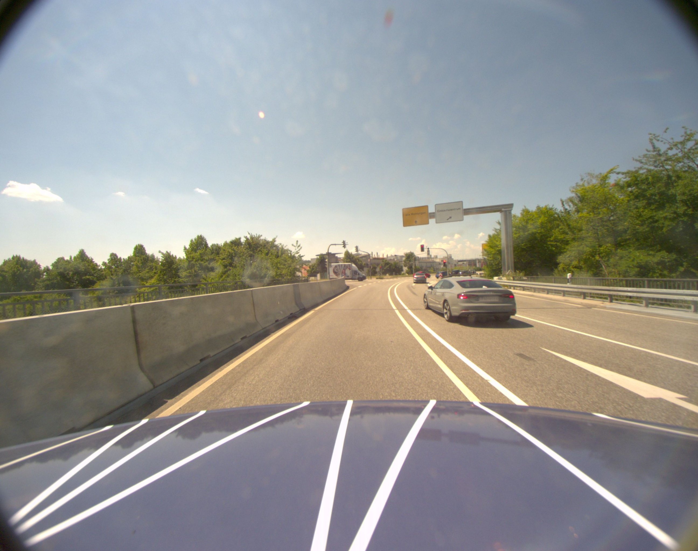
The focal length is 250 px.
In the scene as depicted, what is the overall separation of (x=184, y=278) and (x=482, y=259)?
126ft

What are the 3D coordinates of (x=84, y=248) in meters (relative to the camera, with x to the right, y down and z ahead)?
(-45.12, -4.96, 41.68)

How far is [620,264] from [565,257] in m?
10.9

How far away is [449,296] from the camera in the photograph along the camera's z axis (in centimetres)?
748

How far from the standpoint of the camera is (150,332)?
3494 mm

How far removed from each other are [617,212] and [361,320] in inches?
761

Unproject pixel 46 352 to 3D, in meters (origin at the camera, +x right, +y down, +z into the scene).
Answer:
(-2.90, 0.71, 2.34)

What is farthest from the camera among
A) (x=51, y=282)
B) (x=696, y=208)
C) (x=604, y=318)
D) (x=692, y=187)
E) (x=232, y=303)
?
(x=51, y=282)

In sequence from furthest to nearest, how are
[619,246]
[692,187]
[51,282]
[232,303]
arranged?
1. [51,282]
2. [619,246]
3. [692,187]
4. [232,303]

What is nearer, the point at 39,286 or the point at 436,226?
the point at 436,226

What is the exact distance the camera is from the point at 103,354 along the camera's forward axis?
2.84 m

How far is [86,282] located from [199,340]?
51.9 metres

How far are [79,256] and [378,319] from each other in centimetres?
5706

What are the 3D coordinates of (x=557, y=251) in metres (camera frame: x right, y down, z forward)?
(20.00, -2.53, 23.62)

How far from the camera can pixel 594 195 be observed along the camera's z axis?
653 inches

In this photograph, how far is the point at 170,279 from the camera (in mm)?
33573

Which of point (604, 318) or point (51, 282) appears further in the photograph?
point (51, 282)

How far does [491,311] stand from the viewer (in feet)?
18.4

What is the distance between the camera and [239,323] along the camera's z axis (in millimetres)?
5874

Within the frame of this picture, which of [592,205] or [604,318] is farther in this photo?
[592,205]

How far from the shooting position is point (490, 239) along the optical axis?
1094 inches

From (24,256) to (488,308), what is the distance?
7011cm

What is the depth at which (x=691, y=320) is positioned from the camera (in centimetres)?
714
